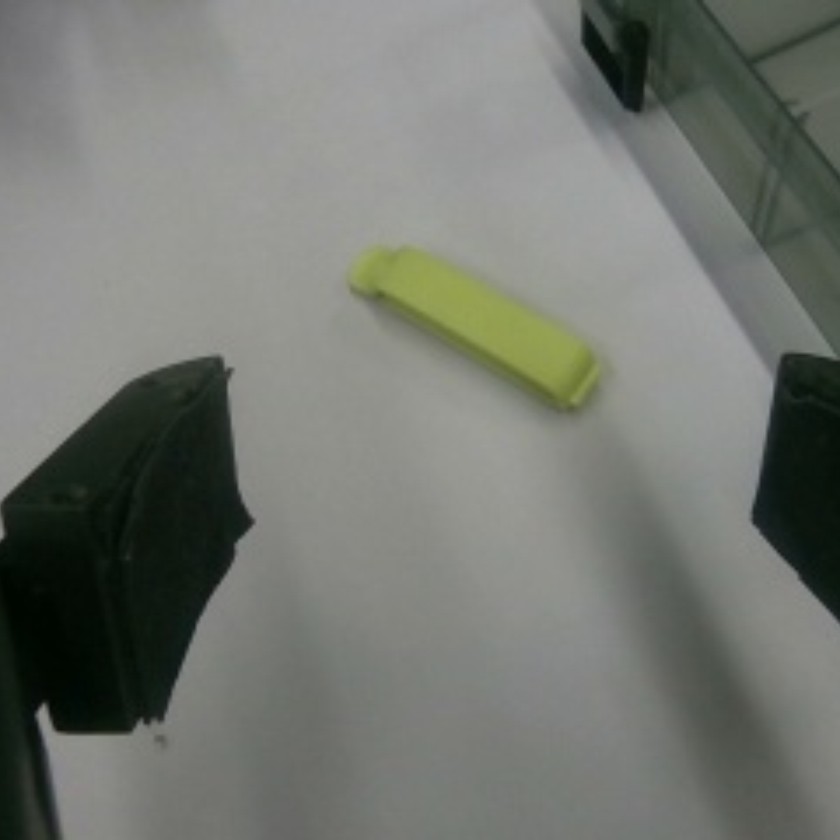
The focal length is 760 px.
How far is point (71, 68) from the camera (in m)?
0.249
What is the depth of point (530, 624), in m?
0.151
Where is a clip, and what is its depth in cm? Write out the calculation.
Pixel: (477, 327)
Edges: (463, 345), (495, 287)
Apparent size = sqrt((495 - 463)^2 + (345 - 287)^2) = 66 px
Actual size ≈ 1.5 cm
Depth = focal length * actual size / apparent size = 760 * 1.5 / 66 = 17.3 cm
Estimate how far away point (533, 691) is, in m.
0.146
